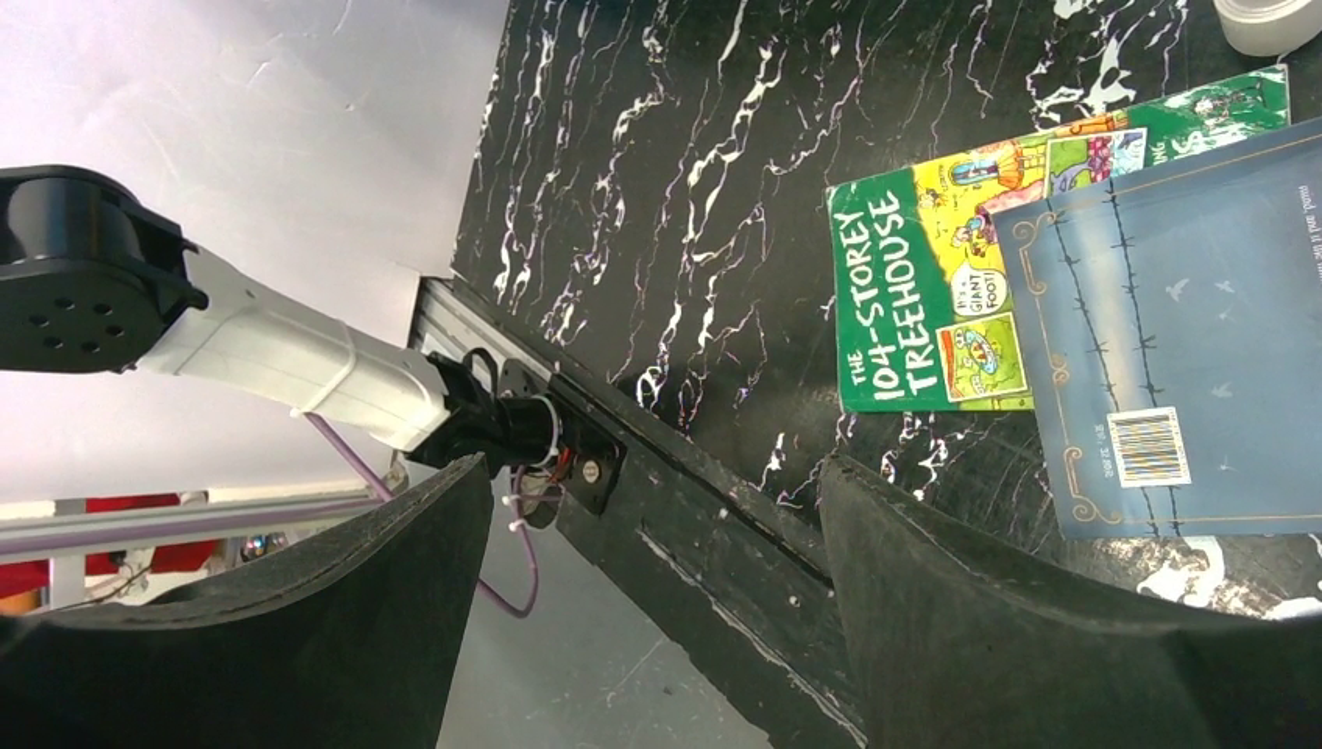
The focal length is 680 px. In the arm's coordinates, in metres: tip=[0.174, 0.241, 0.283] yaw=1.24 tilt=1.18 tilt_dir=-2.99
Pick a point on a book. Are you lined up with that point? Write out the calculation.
Book: pixel (1163, 261)
Going straight down, the gripper lands at: (1044, 447)
Gap right in the image ≈ 0.062 m
Gap up in the image ≈ 0.073 m
Image right, in the arm's axes = (cos(yaw), sin(yaw)) = (cos(1.24), sin(1.24)) = (0.325, 0.946)
Image up, in the arm's axes = (-sin(yaw), cos(yaw)) = (-0.946, 0.325)
Move = gap right × image right + gap up × image up = 0.062 × (0.325, 0.946) + 0.073 × (-0.946, 0.325) = (-0.049, 0.082) m
New position = tip + move = (0.174, 0.241) + (-0.049, 0.082) = (0.125, 0.323) m
Length of the move = √((-0.049)² + 0.082²) = 0.096 m
Lined up (within 0.02 m)? 0.096 ≥ 0.02, so no
